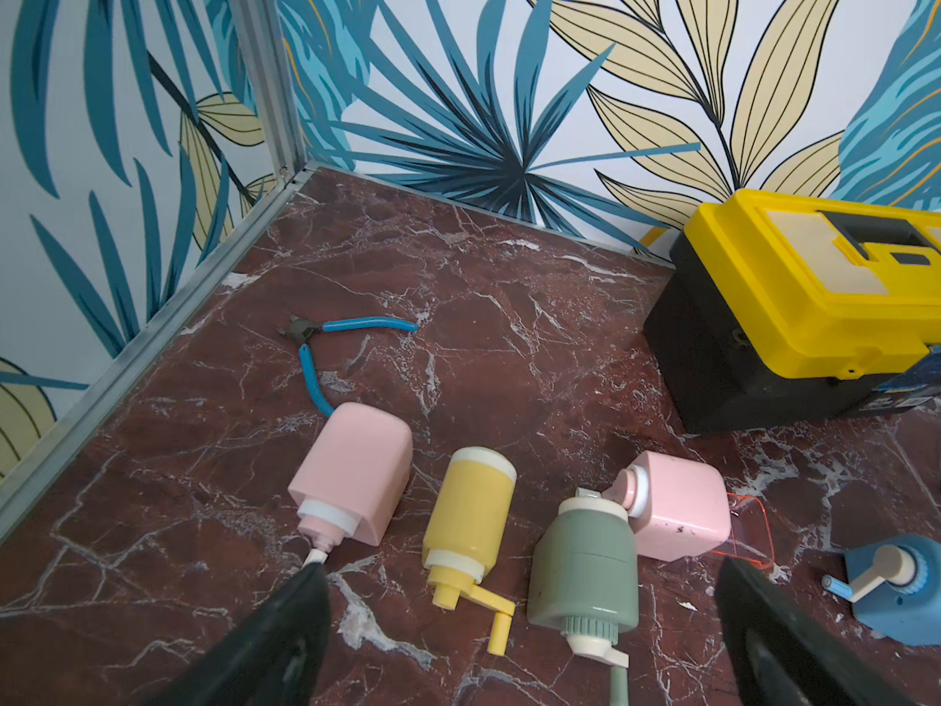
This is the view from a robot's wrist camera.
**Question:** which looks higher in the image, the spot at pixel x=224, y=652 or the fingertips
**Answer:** In the image, the fingertips appear higher than the spot at pixel x=224, y=652.

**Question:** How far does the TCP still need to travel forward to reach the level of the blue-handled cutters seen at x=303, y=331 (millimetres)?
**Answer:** 275 mm forward.

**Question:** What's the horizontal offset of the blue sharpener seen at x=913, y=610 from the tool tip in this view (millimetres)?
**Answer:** 298 mm right or so.

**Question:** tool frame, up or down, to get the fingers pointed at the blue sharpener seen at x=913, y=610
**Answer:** Move down.

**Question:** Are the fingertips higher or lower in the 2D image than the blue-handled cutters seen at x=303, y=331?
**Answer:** The fingertips are lower in the 2D image.

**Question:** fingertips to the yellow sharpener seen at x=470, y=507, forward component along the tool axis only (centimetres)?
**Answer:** Approx. 11.3 cm.

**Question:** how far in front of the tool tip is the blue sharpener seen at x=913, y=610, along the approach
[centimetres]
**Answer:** Approx. 12.2 cm.

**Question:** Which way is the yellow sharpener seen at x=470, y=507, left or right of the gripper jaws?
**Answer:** left

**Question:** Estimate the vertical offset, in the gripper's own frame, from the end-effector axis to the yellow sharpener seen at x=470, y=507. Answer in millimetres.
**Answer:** It's 101 mm down in the gripper's frame.

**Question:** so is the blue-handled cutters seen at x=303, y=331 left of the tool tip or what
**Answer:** Yes.

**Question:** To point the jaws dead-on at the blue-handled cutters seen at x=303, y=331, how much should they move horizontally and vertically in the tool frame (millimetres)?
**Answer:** You'd move 206 mm left and 64 mm down.

